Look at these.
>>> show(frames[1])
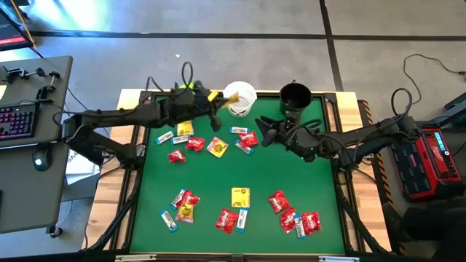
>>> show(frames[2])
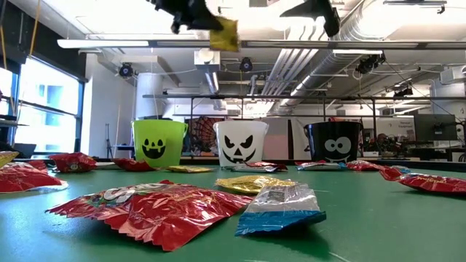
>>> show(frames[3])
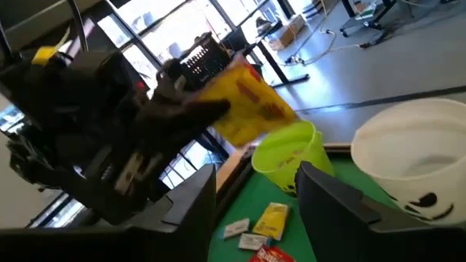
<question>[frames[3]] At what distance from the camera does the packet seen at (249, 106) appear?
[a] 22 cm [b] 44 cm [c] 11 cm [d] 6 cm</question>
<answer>[a] 22 cm</answer>
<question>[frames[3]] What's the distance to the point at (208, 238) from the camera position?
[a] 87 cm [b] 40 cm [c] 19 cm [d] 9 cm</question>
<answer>[d] 9 cm</answer>
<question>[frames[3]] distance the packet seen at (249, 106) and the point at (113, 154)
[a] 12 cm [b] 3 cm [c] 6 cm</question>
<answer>[a] 12 cm</answer>
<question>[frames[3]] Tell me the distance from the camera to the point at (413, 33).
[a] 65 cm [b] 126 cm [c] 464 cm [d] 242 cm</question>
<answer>[d] 242 cm</answer>
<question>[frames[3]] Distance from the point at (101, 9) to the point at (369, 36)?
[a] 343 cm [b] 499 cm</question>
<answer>[a] 343 cm</answer>
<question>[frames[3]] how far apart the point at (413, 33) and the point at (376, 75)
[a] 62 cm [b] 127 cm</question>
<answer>[a] 62 cm</answer>
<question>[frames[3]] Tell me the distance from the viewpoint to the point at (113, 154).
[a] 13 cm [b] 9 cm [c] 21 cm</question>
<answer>[c] 21 cm</answer>
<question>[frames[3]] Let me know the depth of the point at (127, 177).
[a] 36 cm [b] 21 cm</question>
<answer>[b] 21 cm</answer>
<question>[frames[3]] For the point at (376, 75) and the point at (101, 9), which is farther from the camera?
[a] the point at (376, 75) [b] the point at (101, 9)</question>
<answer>[b] the point at (101, 9)</answer>
